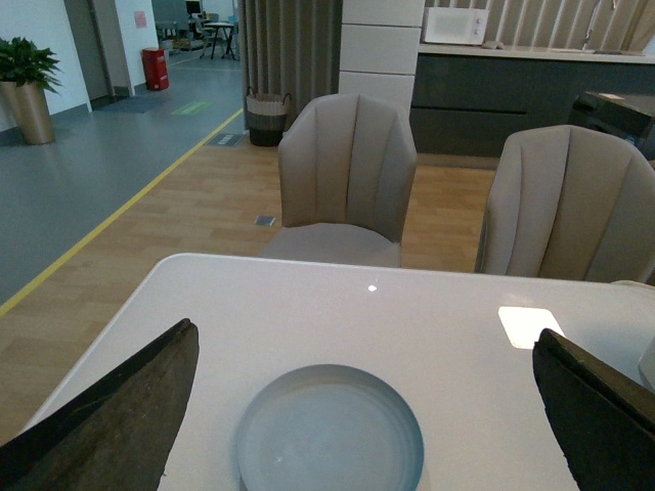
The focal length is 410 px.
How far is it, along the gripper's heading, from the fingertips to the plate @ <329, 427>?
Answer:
Around 23.6 centimeters to go.
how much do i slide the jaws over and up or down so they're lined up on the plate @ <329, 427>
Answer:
Move 0.6 centimeters to the left and 35.3 centimeters down to align with the plate @ <329, 427>.
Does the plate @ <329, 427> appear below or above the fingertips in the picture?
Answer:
In the picture, the plate @ <329, 427> is below the fingertips.
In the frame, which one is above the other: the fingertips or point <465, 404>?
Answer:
In the frame, the fingertips are above point <465, 404>.
